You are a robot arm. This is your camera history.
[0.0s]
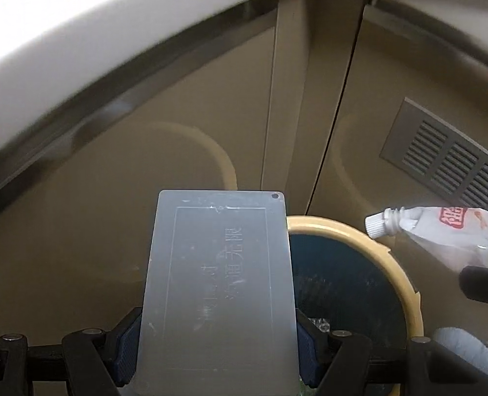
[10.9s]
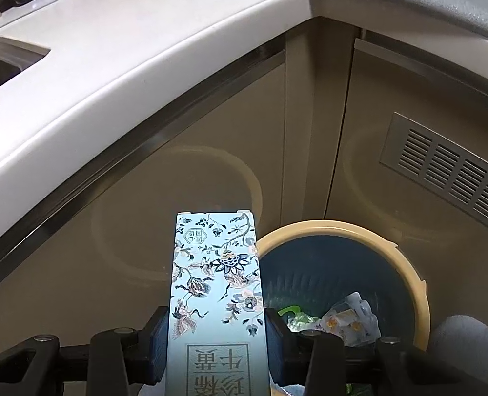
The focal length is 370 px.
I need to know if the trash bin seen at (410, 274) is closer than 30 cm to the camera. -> no
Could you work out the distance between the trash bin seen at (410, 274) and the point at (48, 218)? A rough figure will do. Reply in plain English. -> Close to 47 cm.
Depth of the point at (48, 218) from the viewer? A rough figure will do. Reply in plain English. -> Approximately 21 cm.
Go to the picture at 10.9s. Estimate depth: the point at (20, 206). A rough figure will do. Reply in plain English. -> Estimated at 19 cm.
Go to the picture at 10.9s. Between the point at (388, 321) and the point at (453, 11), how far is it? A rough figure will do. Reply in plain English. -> Roughly 46 cm.
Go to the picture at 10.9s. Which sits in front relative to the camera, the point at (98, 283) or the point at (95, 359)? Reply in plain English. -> The closer one is the point at (95, 359).
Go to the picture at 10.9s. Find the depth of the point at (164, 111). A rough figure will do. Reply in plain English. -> That's 26 cm.
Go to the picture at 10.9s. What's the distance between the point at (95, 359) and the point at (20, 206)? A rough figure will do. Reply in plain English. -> It comes to 14 cm.
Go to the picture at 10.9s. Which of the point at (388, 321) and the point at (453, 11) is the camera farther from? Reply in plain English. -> The point at (388, 321) is further.
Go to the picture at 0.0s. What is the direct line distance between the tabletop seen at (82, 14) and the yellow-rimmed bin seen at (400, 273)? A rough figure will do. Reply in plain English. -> 44 cm or so.
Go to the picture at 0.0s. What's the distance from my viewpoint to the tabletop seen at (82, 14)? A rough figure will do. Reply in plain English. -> It's 14 cm away.
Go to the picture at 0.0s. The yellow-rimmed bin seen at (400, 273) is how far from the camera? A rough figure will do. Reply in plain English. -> Maybe 43 cm.
